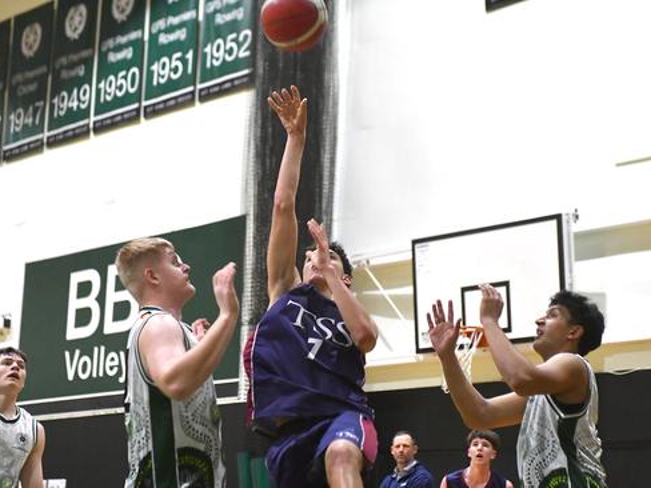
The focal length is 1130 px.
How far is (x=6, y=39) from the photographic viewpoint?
15.2 m

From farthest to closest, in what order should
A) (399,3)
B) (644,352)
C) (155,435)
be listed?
(399,3) → (644,352) → (155,435)

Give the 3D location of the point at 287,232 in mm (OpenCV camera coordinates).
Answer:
(-171, -51, 5096)

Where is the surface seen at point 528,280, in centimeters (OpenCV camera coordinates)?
(160, 29, 890)

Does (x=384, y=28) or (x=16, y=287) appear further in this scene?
(x=16, y=287)

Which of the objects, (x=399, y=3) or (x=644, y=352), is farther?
(x=399, y=3)

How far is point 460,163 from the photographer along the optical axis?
9.88 m

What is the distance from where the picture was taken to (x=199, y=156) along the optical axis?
1240 centimetres

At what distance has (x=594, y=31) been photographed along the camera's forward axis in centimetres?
917

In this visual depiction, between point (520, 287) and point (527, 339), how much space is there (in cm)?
42

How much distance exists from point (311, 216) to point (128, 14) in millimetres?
4798

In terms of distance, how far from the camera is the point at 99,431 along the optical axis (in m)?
12.3

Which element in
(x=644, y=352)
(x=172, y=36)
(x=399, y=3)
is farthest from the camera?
(x=172, y=36)

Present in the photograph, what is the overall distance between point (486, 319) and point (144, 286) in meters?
1.40

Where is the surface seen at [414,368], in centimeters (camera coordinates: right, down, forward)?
(78, 109, 993)

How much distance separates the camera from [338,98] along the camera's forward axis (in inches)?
425

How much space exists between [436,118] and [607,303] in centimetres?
244

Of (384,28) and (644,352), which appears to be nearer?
(644,352)

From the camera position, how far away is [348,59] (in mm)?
10975

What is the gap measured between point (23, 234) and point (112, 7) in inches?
119

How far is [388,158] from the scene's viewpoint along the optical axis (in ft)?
34.3

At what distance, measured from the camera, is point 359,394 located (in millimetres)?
4877

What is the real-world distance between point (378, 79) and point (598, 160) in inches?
101
